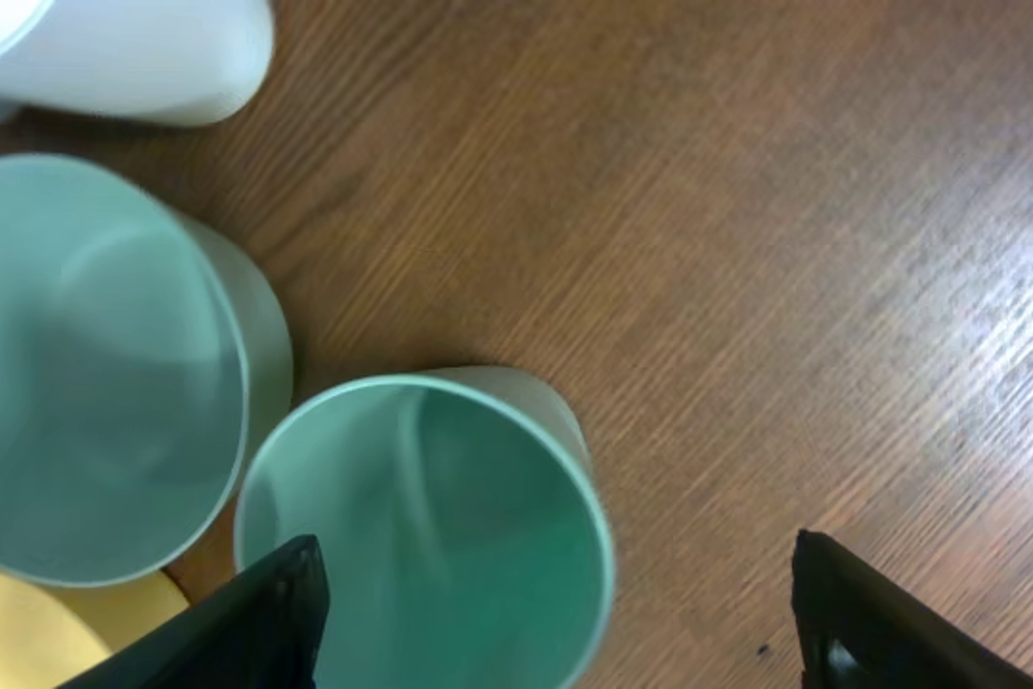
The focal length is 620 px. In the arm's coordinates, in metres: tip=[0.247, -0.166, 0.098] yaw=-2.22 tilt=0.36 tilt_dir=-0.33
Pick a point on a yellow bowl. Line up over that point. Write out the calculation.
Yellow bowl: pixel (25, 632)
Where the gripper would land: (586, 422)
Offset right in the picture ≈ -0.210 m
Offset up in the picture ≈ -0.087 m
Picture right, in the arm's axes = (cos(yaw), sin(yaw)) = (cos(-2.22), sin(-2.22)) = (-0.605, -0.797)
Picture up, in the arm's axes = (-sin(yaw), cos(yaw)) = (0.797, -0.605)
Move = offset right × picture right + offset up × picture up = -0.210 × (-0.605, -0.797) + (-0.087) × (0.797, -0.605) = (0.058, 0.220) m
New position = tip + move = (0.247, -0.166) + (0.058, 0.220) = (0.305, 0.054) m
Length of the move = √(0.058² + 0.220²) = 0.228 m
Lined up to begin with (within 0.02 m)? 0.228 ≥ 0.02, so no
